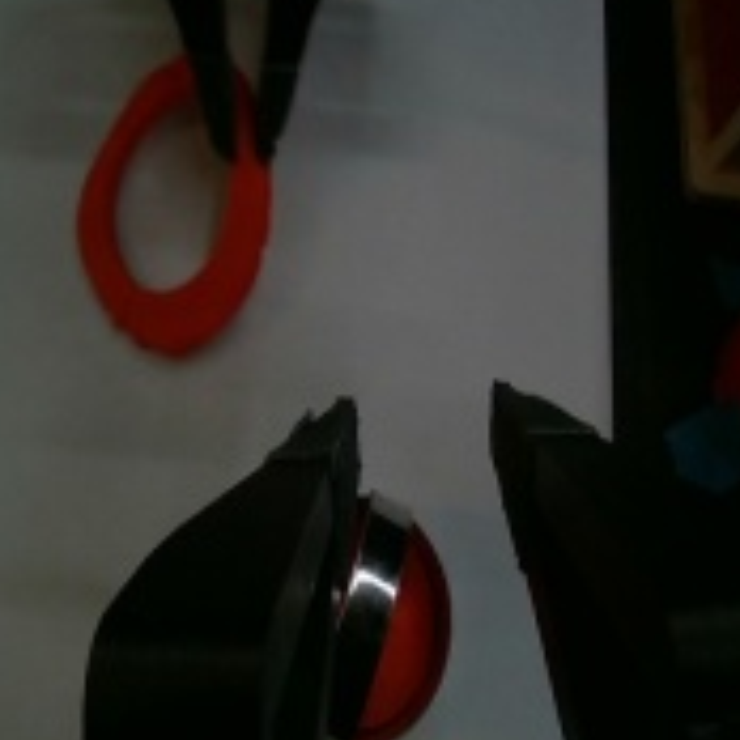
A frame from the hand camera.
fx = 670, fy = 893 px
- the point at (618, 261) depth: 26 cm.
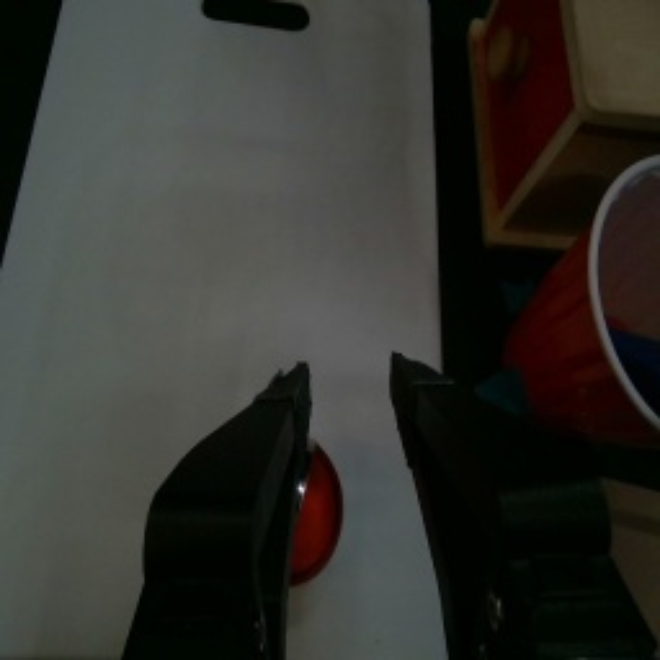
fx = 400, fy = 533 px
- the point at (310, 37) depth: 30 cm.
